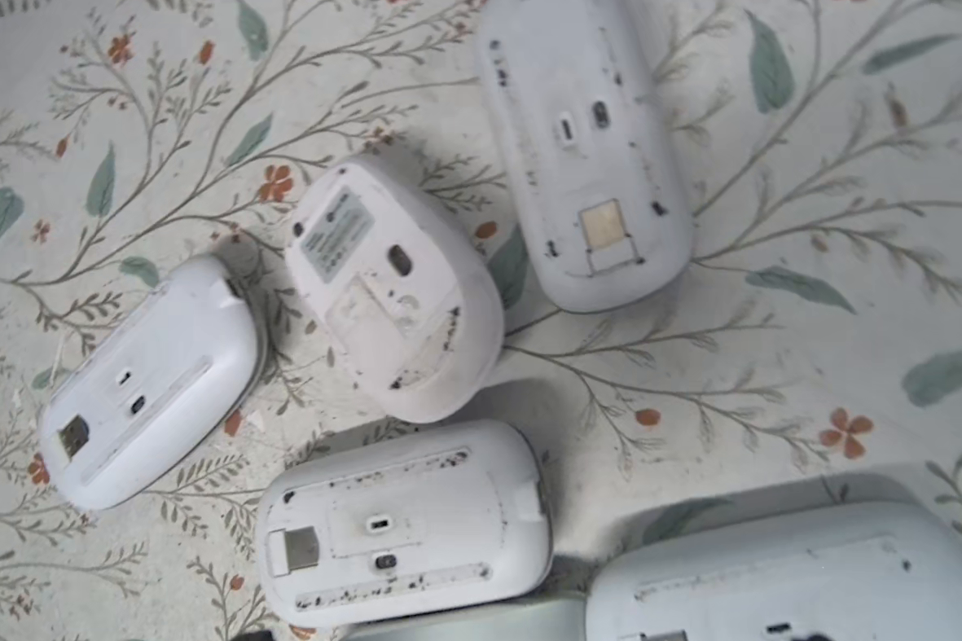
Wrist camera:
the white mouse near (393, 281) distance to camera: 7.1 in
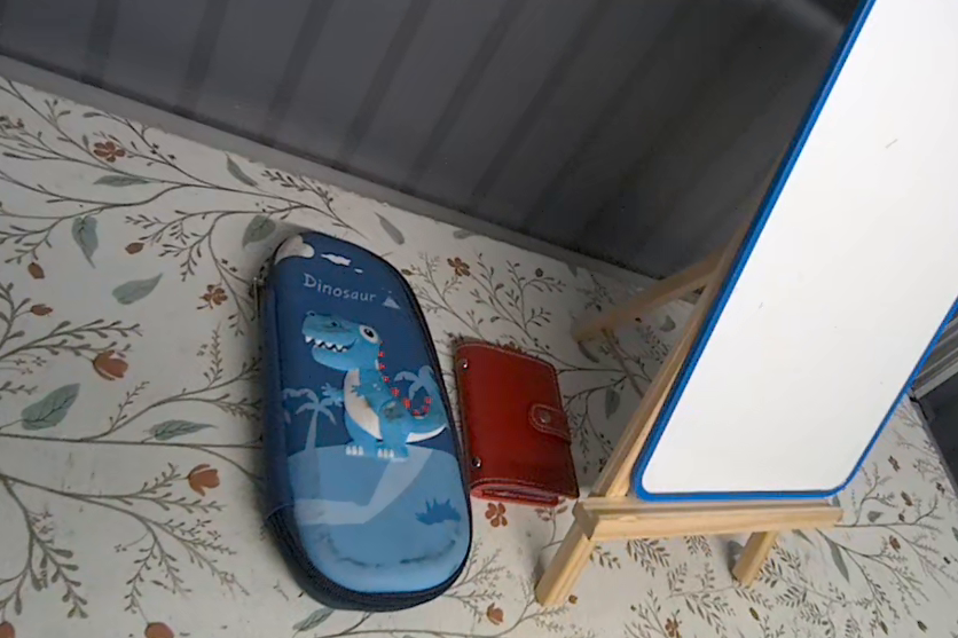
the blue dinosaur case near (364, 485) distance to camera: 16.0 in
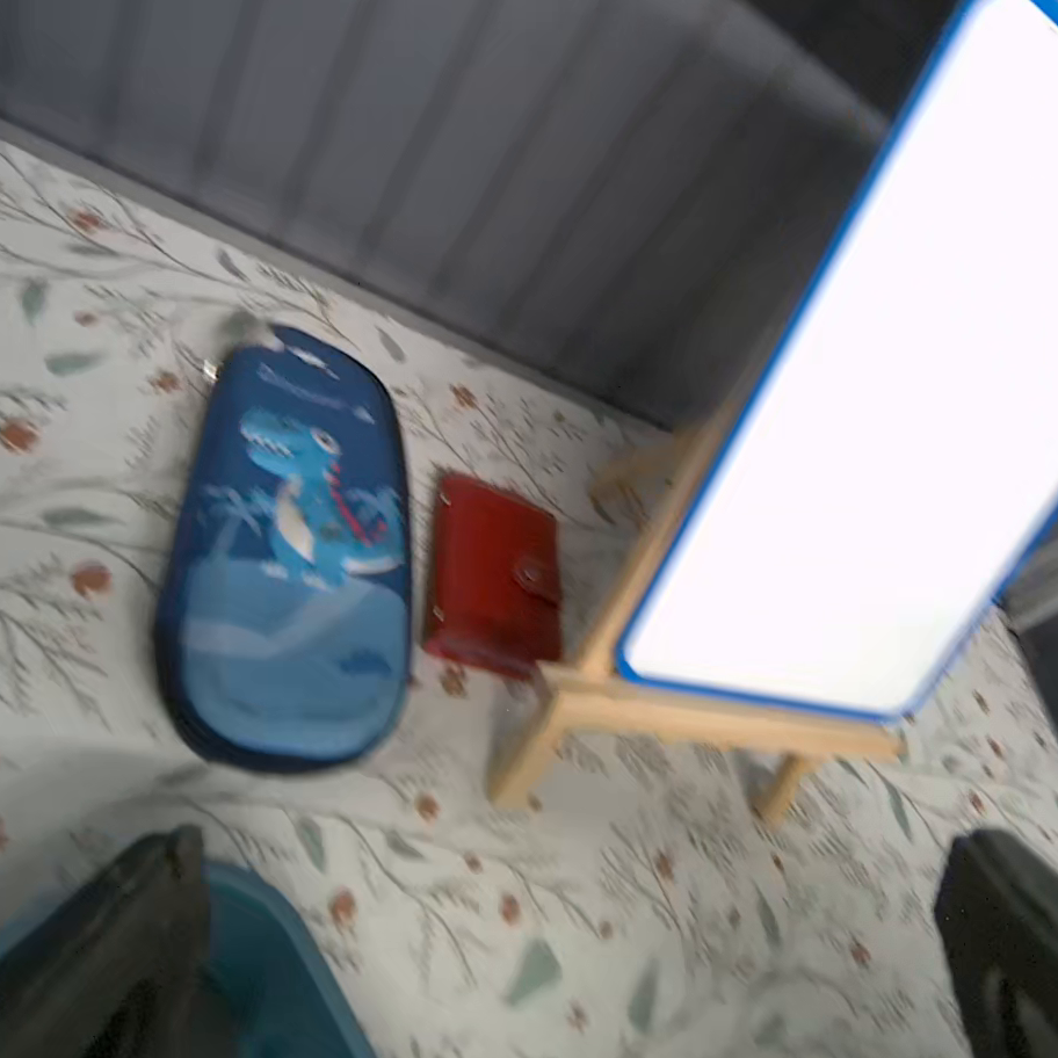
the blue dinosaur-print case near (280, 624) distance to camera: 13.0 in
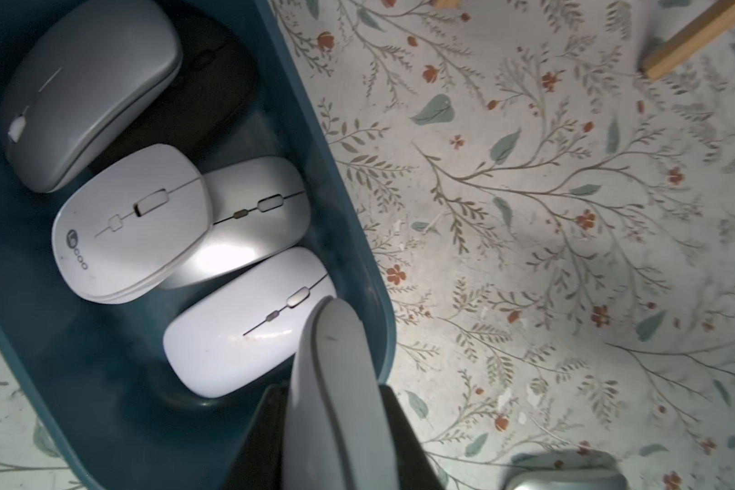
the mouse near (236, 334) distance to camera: 7.1 in
